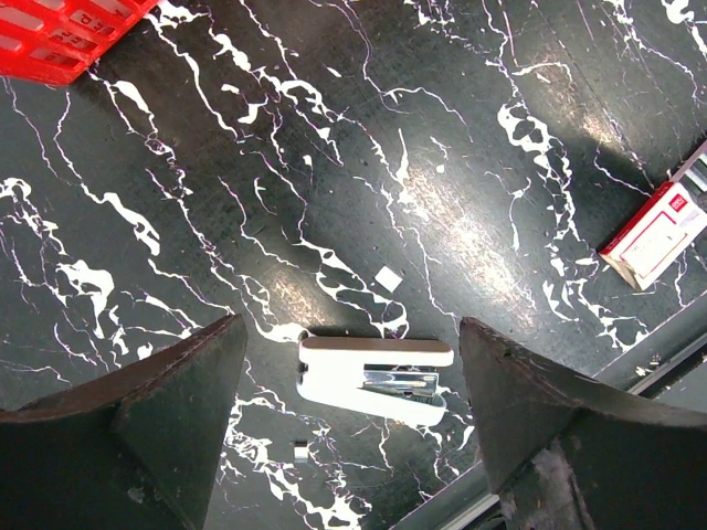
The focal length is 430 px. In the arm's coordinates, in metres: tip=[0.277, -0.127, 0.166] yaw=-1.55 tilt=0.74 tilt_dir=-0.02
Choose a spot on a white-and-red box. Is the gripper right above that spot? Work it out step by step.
White-and-red box: at (668, 221)
Where the gripper would land: (343, 268)
Gap right in the picture ~ 0.225 m
Gap up in the picture ~ 0.037 m
Picture right, in the arm's axes = (cos(yaw), sin(yaw)) = (cos(-1.55), sin(-1.55)) = (0.021, -1.000)
Picture up, in the arm's axes = (-sin(yaw), cos(yaw)) = (1.000, 0.021)
Move = gap right * picture right + gap up * picture up = 0.225 * (0.021, -1.000) + 0.037 * (1.000, 0.021) = (0.042, -0.224) m
Goal = tip + move = (0.277, -0.127) + (0.042, -0.224) = (0.319, -0.351) m
Distance to move = sqrt(0.042**2 + (-0.224)**2) = 0.228 m
Lined up (within 0.02 m)? 0.228 >= 0.02, so no
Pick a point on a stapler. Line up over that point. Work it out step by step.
Stapler: at (387, 378)
Where the gripper would land: (343, 268)
Gap right in the picture ~ 0.031 m
Gap up in the picture ~ -0.072 m
Picture right, in the arm's axes = (cos(yaw), sin(yaw)) = (cos(-1.55), sin(-1.55)) = (0.021, -1.000)
Picture up, in the arm's axes = (-sin(yaw), cos(yaw)) = (1.000, 0.021)
Move = gap right * picture right + gap up * picture up = 0.031 * (0.021, -1.000) + (-0.072) * (1.000, 0.021) = (-0.071, -0.033) m
Goal = tip + move = (0.277, -0.127) + (-0.071, -0.033) = (0.206, -0.160) m
Distance to move = sqrt((-0.071)**2 + (-0.033)**2) = 0.078 m
Lined up to begin with (within 0.02 m)? 0.078 >= 0.02, so no
